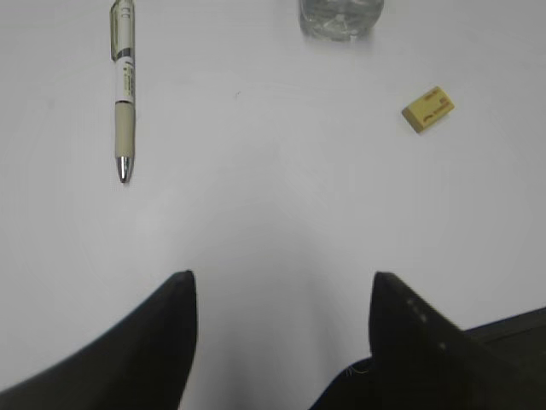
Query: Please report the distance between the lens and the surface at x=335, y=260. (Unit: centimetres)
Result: approx. 28.7 cm
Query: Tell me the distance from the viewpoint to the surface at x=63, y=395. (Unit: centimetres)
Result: approx. 6.4 cm
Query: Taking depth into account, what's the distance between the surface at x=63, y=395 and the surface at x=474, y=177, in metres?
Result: approx. 0.316 m
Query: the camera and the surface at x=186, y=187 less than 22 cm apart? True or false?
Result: false
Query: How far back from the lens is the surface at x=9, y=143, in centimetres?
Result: approx. 27.2 cm
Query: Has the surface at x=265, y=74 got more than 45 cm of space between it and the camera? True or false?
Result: false
